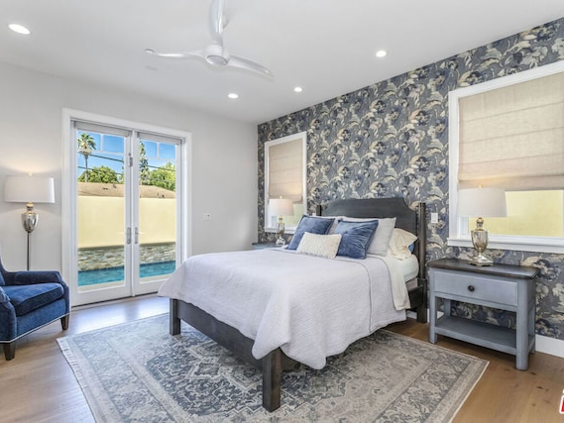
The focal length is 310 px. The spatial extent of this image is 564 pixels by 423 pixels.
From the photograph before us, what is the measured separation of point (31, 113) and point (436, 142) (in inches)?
183

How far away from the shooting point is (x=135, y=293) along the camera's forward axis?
4.56 meters

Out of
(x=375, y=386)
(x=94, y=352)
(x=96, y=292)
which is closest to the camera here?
(x=375, y=386)

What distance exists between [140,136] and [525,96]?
4.70 metres

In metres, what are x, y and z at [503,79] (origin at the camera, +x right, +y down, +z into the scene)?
(2.12, -1.26, 2.90)

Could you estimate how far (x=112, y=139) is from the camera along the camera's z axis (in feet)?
14.4

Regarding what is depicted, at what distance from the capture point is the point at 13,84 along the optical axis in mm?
3587

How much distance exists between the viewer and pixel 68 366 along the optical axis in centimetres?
251

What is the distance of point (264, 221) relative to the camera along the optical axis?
5.75 m

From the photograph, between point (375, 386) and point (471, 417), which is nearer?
point (471, 417)

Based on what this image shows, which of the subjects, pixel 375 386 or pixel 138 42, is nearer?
pixel 375 386

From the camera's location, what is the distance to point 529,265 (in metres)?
2.71

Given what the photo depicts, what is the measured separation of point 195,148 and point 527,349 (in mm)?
4755

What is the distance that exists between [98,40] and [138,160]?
6.10ft

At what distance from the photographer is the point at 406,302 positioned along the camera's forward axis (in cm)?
292

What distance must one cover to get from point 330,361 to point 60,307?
2.72 m

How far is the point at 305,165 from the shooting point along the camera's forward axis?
491 cm

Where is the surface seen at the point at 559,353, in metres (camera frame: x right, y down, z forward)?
(2.35, 1.20, 2.55)

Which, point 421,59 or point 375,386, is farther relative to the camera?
point 421,59

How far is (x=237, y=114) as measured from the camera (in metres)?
5.24

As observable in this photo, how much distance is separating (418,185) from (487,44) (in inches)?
59.8

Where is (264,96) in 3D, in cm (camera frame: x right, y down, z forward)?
(-25, -165, 445)

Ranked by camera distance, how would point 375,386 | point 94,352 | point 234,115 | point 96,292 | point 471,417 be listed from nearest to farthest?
point 471,417
point 375,386
point 94,352
point 96,292
point 234,115
